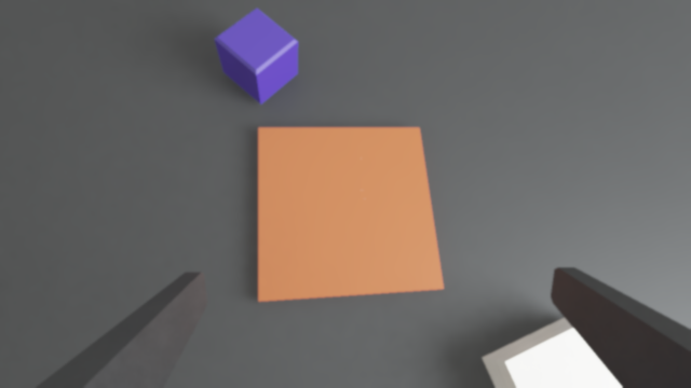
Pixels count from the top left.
what is distance of the block at (549, 361) to the camera Answer: About 16.9 centimetres
The tile at (343, 213): less than 30 centimetres from camera? Answer: Yes
depth of the spot at (286, 234) Answer: About 19.0 centimetres
Depth estimate for the spot at (679, 135), please. Answer: About 25.0 centimetres
Depth to the spot at (678, 47), please. Answer: About 27.6 centimetres
Is the spot at (14, 254) farther from the camera than the spot at (514, 66)? Answer: No
